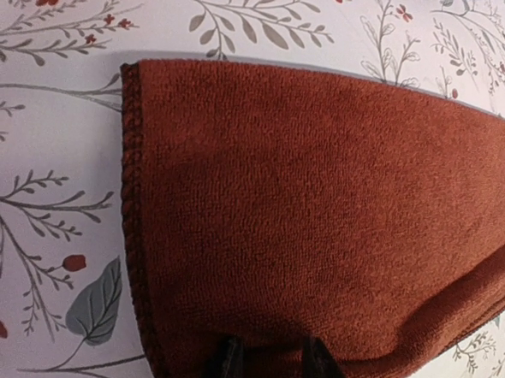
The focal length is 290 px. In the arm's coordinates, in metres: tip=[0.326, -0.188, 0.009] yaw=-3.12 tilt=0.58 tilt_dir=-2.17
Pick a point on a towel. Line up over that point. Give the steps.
Towel: at (364, 215)
Spot straight below the gripper: (269, 345)
Gap right in the image ≈ 0.040 m
Gap up in the image ≈ 0.046 m
Image right, in the arm's axes = (cos(yaw), sin(yaw)) = (cos(-3.12), sin(-3.12)) = (-1.000, -0.022)
Image up, in the arm's axes = (-sin(yaw), cos(yaw)) = (0.022, -1.000)
Move = gap right · image right + gap up · image up = 0.040 · (-1.000, -0.022) + 0.046 · (0.022, -1.000) = (-0.039, -0.047) m
New position = tip + move = (0.326, -0.188) + (-0.039, -0.047) = (0.287, -0.235) m
Distance to move = √((-0.039)² + (-0.047)²) = 0.061 m
Already lined up (within 0.02 m)? 0.061 ≥ 0.02, so no
